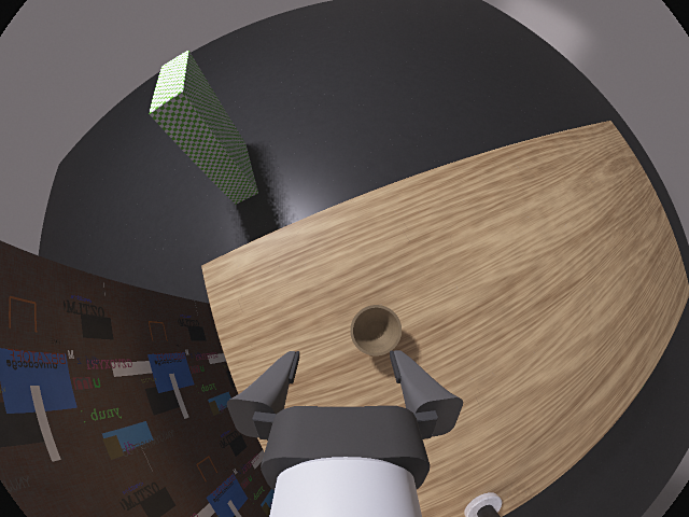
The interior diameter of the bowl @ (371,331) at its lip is 7.9 cm.
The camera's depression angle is 74°.
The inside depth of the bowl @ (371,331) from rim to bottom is 4.0 cm.
